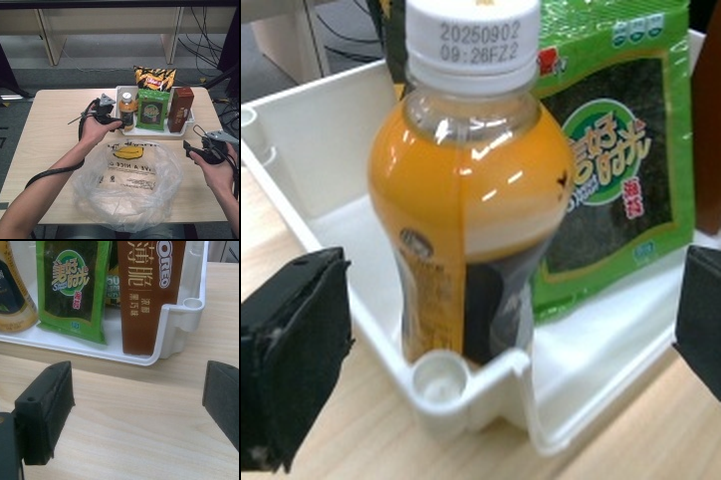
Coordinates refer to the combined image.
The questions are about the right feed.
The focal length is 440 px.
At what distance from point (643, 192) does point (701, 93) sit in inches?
2.49

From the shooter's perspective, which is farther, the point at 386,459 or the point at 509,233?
the point at 386,459

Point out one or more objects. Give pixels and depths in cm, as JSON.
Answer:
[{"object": "orange drink bottle", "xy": [473, 199], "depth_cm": 11.5}, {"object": "white tray", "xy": [284, 149], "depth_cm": 24.1}]

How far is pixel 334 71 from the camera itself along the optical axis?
5.570 feet

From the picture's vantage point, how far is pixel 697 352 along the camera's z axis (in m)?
0.089

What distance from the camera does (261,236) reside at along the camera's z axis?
0.882 feet

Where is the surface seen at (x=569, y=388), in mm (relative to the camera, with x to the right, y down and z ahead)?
(42, 70, 206)

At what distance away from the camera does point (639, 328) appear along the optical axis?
0.748 ft

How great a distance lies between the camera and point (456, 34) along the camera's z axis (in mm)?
101

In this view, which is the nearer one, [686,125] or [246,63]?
[686,125]

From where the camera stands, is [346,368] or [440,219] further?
[346,368]

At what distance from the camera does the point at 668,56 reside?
0.677ft

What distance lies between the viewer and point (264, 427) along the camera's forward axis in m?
0.065

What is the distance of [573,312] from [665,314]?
5.0 centimetres

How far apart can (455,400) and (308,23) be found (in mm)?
1535

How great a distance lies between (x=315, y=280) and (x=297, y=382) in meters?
0.019

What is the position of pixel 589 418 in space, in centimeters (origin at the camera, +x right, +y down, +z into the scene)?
(4.4, 7.2, 17.4)

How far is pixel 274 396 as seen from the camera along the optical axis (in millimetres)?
66
